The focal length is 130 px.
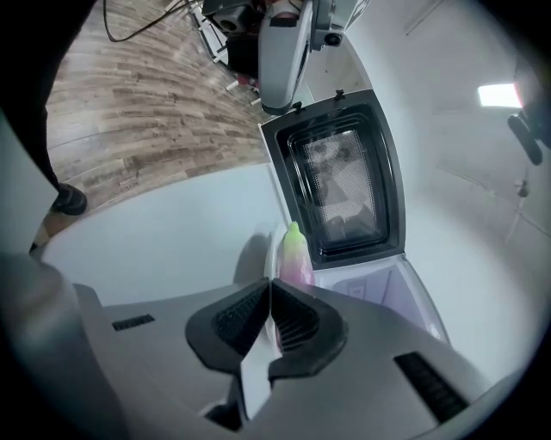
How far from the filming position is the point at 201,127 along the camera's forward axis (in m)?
1.13

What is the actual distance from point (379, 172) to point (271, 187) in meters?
0.21

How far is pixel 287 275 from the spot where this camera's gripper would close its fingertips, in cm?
4.0

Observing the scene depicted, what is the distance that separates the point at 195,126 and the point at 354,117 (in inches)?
58.78

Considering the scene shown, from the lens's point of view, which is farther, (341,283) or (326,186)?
(341,283)

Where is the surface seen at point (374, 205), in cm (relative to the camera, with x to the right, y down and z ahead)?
(20.8, -2.4, 22.7)

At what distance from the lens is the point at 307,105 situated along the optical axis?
7.82 inches

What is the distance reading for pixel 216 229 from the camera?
0.362 feet

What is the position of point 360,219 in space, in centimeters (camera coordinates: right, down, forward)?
(18.6, 0.5, 24.8)

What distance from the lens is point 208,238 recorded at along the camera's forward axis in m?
0.10

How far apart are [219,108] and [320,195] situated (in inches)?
82.64

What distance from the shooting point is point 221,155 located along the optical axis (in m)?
1.39

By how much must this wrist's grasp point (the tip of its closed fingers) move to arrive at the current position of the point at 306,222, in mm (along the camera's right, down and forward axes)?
(78, -43, 165)

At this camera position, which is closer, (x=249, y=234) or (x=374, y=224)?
(x=249, y=234)

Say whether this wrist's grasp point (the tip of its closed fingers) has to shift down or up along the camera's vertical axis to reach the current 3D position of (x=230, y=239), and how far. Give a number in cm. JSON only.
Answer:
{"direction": "up", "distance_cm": 3.1}

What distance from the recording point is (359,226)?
0.25 meters

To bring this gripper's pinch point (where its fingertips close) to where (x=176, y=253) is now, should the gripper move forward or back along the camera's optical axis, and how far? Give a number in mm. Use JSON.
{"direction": "back", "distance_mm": 34}

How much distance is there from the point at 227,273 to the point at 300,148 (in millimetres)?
248

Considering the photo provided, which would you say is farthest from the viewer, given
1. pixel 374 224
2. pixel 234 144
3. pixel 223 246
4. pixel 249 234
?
pixel 234 144

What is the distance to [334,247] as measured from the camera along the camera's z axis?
0.911 feet

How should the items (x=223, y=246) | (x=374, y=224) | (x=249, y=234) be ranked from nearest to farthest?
(x=223, y=246) → (x=249, y=234) → (x=374, y=224)

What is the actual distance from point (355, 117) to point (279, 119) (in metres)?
0.15

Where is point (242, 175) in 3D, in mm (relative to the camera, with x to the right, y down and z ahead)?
(-42, -56, 168)

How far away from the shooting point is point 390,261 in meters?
0.23

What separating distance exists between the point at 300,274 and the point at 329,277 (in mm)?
199

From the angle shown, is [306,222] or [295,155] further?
[306,222]

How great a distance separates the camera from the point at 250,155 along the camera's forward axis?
6.741 ft
